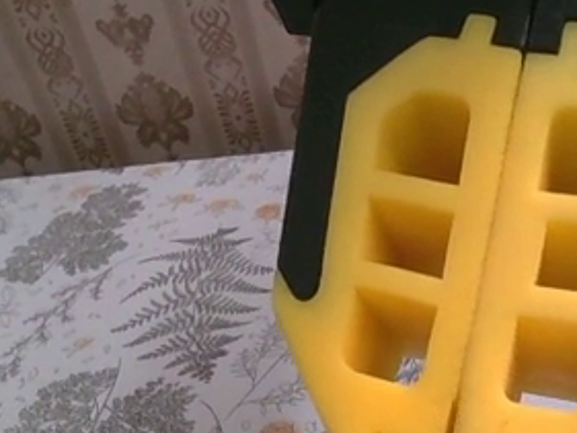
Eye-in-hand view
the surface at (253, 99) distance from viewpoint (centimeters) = 71.0
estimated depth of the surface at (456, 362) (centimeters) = 9.1
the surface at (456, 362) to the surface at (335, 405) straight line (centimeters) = 1.6
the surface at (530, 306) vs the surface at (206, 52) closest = surface at (530, 306)
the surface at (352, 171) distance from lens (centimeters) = 9.9
